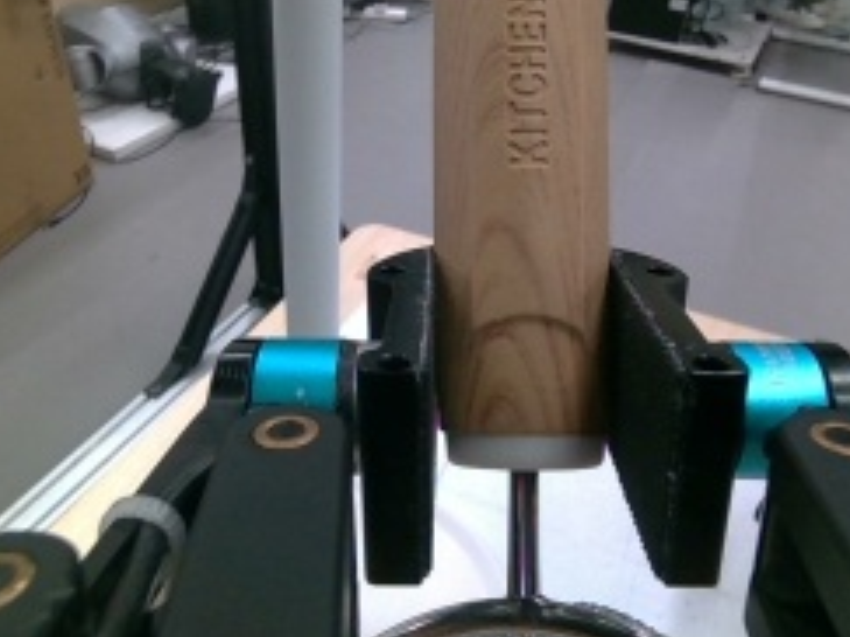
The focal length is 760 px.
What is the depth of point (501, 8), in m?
0.093
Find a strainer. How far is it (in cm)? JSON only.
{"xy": [519, 138], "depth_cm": 9.3}
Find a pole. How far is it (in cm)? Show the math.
Location: (302, 106)
Opposite edges: (278, 99), (341, 99)
Apparent span = 341 − 278 = 63 px
Real span ≈ 1.7 cm
Distance = focal length × real span / apparent span = 760 × 1.7 / 63 = 20.5 cm
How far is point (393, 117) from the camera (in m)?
2.499
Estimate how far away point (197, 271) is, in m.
1.710
